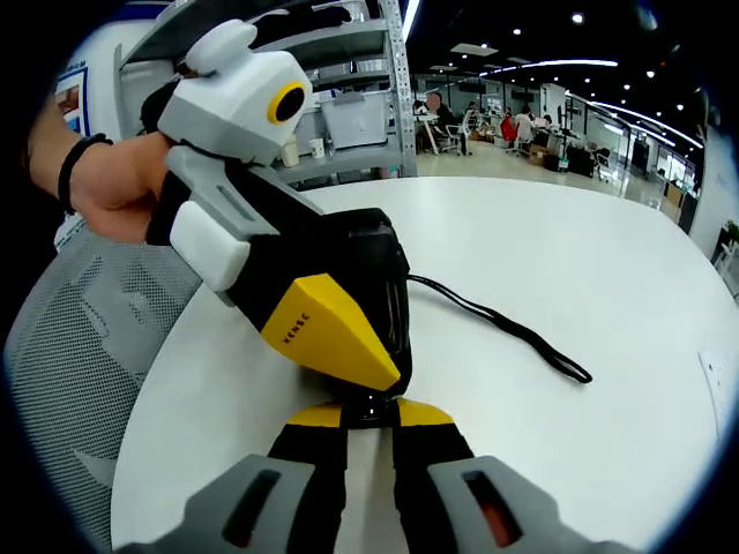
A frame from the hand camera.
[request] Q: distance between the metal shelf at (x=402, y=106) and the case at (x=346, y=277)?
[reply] 33.9 inches
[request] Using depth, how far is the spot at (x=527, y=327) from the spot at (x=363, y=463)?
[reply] 5.6 inches
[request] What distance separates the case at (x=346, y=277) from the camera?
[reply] 3.8 inches
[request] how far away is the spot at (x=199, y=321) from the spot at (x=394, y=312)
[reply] 7.9 inches
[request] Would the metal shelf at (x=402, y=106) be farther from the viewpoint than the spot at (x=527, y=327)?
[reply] yes
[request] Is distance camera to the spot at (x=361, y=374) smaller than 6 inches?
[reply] yes
